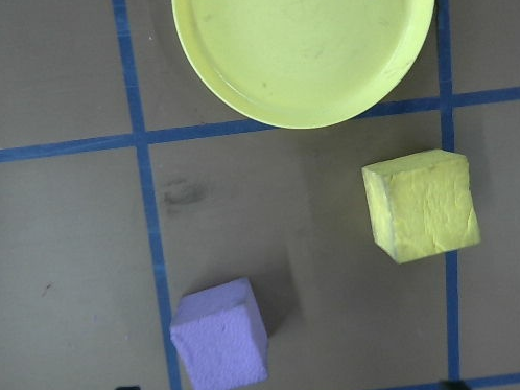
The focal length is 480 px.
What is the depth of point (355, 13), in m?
0.353
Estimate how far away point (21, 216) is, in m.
0.382
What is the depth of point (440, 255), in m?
0.392
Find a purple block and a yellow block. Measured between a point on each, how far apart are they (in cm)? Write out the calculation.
Purple block: pixel (218, 338), depth ≈ 33.7 cm
Yellow block: pixel (421, 204), depth ≈ 32.3 cm
Difference across the image ≈ 16.5 cm
Depth difference = 33.7 - 32.3 = 1.4 cm
Straight-line distance = √(difference across the image² + depth difference²) = √(16.5² + 1.4²) = 16.6 cm
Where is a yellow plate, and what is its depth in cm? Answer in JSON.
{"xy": [304, 25], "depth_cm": 35.5}
